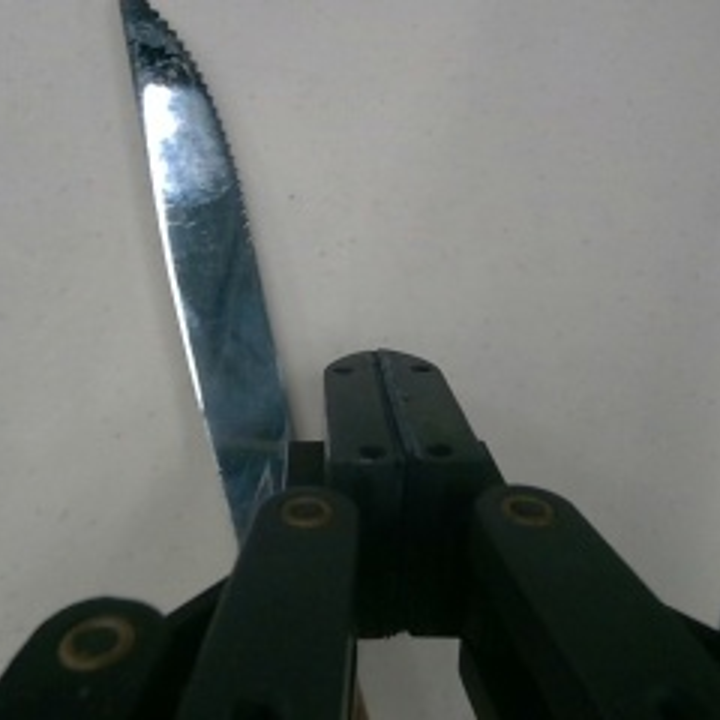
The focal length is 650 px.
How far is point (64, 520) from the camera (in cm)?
10.2
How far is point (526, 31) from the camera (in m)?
0.136
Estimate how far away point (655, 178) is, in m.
0.132
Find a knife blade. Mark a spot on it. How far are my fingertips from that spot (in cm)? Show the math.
Where the fingertips would meet: at (383, 397), depth ≈ 11.2 cm
Knife blade: at (211, 262), depth ≈ 11.3 cm
Ahead = object depth - fingertip depth = 11.3 - 11.2 = 0.1 cm
Right of the fingertips ≈ -3.0 cm
Down from the fingertips ≈ -2.3 cm
Distance = √(ahead² + right² + down²) = √(0.1² + (-3.0)² + (-2.3)²) = 3.8 cm
